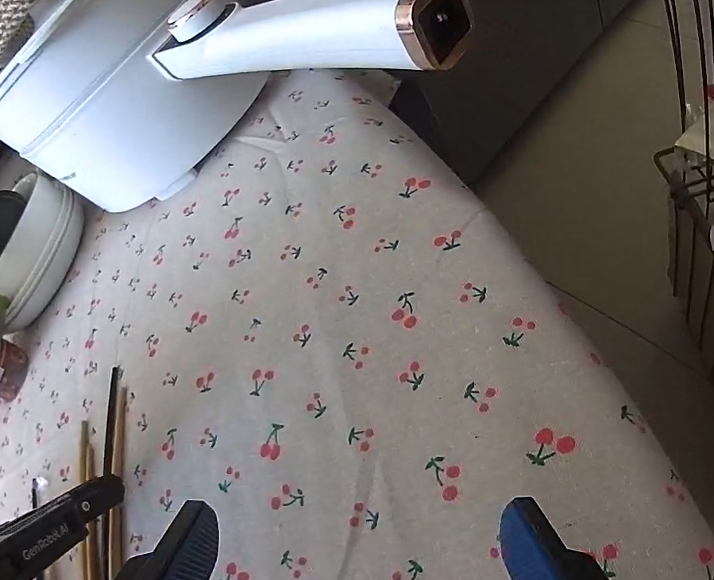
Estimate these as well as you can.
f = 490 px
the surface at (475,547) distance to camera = 0.150 m
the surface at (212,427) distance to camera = 0.240 m
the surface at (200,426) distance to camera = 0.244 m
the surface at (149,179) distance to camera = 0.355 m
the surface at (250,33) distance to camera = 0.221 m
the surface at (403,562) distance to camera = 0.159 m
